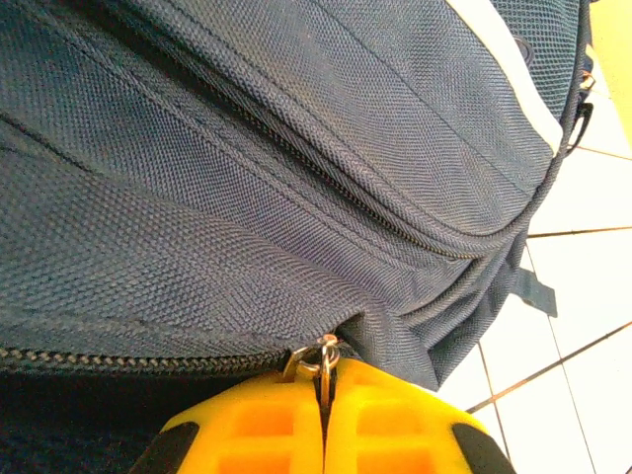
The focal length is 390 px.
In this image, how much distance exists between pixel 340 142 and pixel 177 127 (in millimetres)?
36

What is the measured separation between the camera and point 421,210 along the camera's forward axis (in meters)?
0.10

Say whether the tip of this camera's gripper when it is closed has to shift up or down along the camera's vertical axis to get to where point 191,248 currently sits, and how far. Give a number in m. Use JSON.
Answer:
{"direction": "up", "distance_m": 0.032}

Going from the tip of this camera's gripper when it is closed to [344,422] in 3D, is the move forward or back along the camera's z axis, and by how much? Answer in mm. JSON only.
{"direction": "back", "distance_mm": 30}

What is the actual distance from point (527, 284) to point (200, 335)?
0.29 m

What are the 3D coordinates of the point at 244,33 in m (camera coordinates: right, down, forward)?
(-0.014, -0.041, 0.078)

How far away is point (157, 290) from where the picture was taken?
0.07m

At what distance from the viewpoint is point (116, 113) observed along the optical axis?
76 millimetres

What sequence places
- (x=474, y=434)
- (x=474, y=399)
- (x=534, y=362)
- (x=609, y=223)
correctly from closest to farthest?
(x=474, y=434) < (x=474, y=399) < (x=534, y=362) < (x=609, y=223)

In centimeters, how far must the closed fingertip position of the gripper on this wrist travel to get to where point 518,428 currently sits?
22.0

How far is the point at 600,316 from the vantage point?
1.194ft

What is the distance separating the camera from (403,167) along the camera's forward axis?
10.3cm

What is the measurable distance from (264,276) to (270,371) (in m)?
0.02

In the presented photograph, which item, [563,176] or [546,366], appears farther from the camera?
[563,176]

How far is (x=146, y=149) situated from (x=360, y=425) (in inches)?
2.62

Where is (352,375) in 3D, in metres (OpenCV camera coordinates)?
(0.008, 0.028, 0.080)

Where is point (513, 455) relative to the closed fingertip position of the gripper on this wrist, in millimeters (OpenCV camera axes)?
(121, 99, 144)

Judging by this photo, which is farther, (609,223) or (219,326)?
(609,223)

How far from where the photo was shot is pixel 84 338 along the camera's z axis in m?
0.07

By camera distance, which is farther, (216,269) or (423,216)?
(423,216)

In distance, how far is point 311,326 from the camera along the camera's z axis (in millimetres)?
86

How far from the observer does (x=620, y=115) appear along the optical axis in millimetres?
596

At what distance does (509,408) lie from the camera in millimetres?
248

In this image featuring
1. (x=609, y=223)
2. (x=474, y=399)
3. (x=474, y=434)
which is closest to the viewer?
(x=474, y=434)

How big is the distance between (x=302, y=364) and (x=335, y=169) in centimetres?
4.5

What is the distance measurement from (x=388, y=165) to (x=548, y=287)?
0.29 meters

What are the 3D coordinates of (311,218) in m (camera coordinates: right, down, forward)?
(-0.001, -0.005, 0.095)
